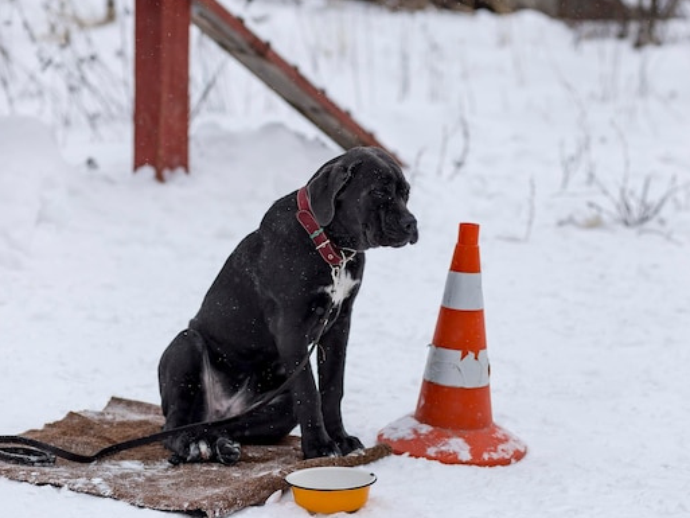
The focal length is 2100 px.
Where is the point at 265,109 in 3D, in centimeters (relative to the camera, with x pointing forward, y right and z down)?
(1732, -65, -123)

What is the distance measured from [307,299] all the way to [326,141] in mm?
8343

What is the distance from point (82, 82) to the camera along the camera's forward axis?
55.3 feet

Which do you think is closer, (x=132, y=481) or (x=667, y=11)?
(x=132, y=481)

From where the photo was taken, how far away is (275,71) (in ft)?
42.6

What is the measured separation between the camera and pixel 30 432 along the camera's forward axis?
7.34 metres

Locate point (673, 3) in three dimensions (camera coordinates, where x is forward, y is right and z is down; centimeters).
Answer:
(2509, 392, -305)

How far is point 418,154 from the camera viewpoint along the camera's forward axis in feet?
49.1

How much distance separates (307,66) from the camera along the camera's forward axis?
67.4ft

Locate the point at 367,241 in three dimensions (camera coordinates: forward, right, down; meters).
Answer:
(6.59, 0.07, -0.05)

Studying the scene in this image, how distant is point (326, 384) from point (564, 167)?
846cm

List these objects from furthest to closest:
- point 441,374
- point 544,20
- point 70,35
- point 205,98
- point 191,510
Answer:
point 544,20
point 70,35
point 205,98
point 441,374
point 191,510

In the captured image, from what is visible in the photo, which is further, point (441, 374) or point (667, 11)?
point (667, 11)

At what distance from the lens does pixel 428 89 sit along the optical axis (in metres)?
19.7

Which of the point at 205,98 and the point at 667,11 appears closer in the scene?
the point at 205,98

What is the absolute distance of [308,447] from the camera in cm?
691

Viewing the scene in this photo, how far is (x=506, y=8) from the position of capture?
2519 centimetres

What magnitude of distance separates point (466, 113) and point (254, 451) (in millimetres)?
10867

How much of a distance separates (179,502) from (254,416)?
134 centimetres

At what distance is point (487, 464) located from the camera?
7098 millimetres

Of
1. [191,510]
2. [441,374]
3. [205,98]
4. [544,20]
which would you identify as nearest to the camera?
[191,510]

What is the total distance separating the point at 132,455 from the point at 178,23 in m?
5.97

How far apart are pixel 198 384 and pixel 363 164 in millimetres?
1066
